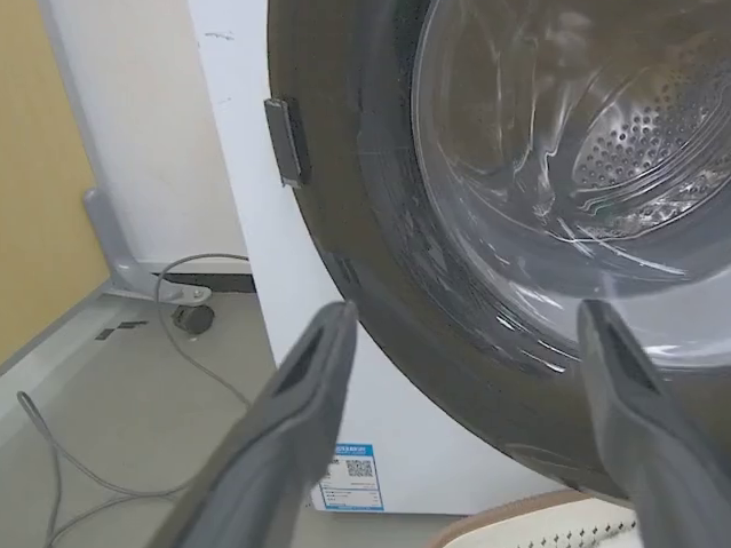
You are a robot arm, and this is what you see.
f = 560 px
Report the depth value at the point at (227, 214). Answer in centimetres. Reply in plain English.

Along the camera's viewing axis, the point at (227, 214) is 113.6 centimetres out.

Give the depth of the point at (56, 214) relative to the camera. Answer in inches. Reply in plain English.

The distance from the camera to the point at (56, 214) is 41.3 inches.

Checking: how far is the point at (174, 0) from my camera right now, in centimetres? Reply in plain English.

The point at (174, 0) lies at roughly 95.2 centimetres from the camera.

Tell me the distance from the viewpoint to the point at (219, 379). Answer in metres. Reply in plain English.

The point at (219, 379) lies at roughly 0.976 metres from the camera.

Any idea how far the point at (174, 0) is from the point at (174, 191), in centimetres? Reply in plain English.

The point at (174, 0) and the point at (174, 191) sit about 34.1 centimetres from each other.

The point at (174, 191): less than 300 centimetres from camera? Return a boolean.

true

